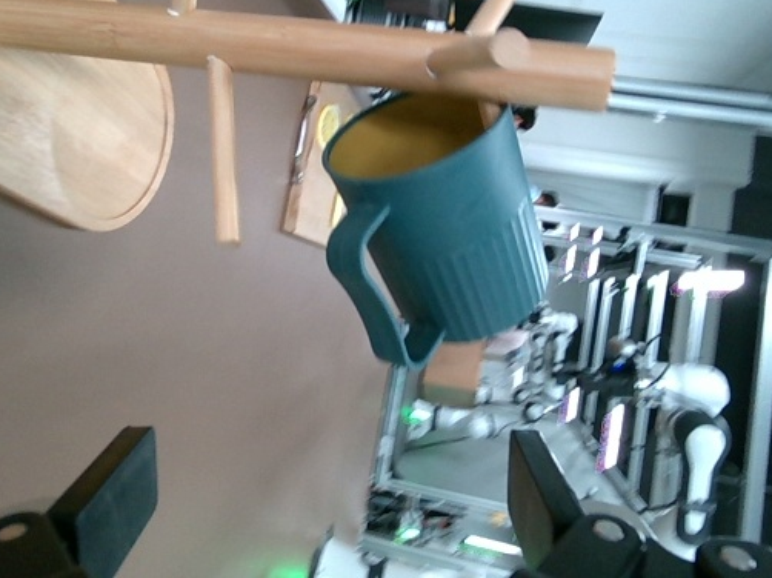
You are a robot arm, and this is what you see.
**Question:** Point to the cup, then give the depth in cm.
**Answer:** <454, 232>, 23.5 centimeters

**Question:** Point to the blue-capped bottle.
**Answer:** The camera can't see the blue-capped bottle from here.

